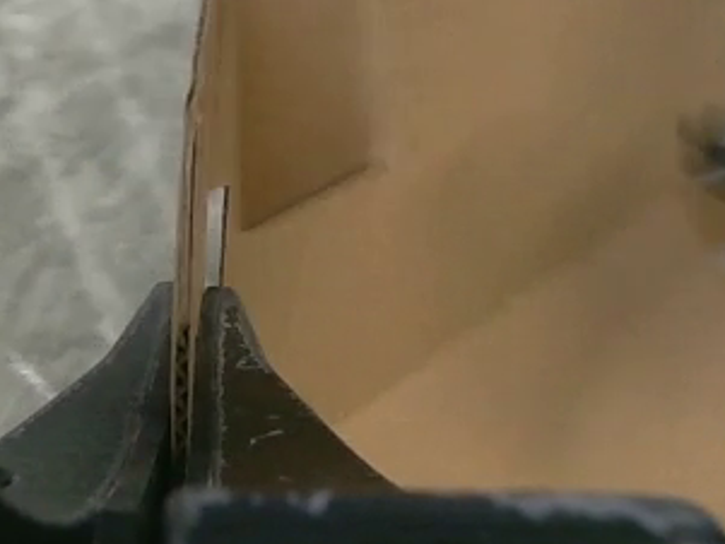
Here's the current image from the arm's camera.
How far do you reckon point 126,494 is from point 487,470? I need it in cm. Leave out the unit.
19.4
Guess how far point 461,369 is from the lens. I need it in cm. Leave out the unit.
26.9
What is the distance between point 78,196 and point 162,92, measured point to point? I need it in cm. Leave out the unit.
4.4
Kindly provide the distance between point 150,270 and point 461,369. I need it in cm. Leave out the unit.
9.0
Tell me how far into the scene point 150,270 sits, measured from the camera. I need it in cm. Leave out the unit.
25.0
